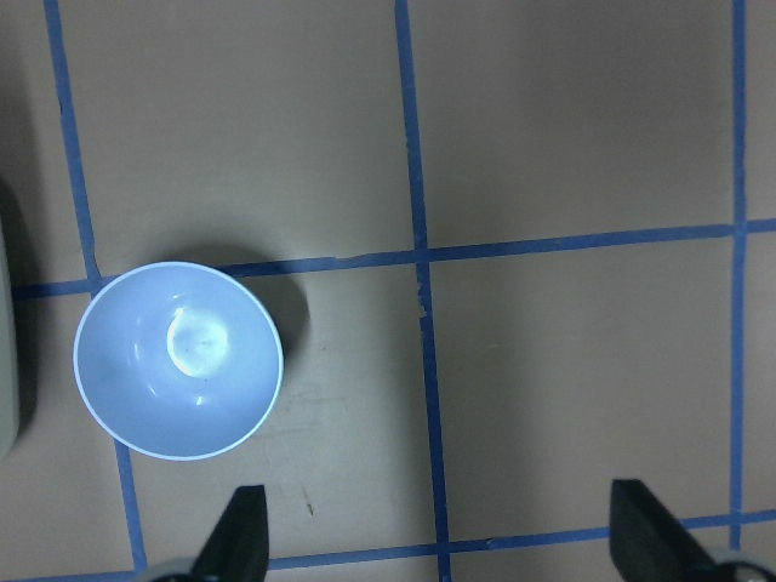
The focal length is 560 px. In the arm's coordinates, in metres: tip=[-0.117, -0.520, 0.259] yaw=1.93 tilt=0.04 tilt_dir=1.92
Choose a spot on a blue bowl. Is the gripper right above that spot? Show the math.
Blue bowl: pixel (178, 352)
Where the gripper would land: (396, 328)
Offset right in the picture ≈ -0.166 m
Offset up in the picture ≈ -0.013 m
Picture right, in the arm's axes = (cos(yaw), sin(yaw)) = (cos(1.93), sin(1.93)) = (-0.352, 0.936)
Picture up, in the arm's axes = (-sin(yaw), cos(yaw)) = (-0.936, -0.352)
Move = offset right · picture right + offset up · picture up = -0.166 · (-0.352, 0.936) + (-0.013) · (-0.936, -0.352) = (0.071, -0.151) m
Goal = tip + move = (-0.117, -0.520) + (0.071, -0.151) = (-0.046, -0.671) m
Length of the move = √(0.071² + (-0.151)²) = 0.167 m
Lined up (within 0.02 m)? 0.167 ≥ 0.02, so no
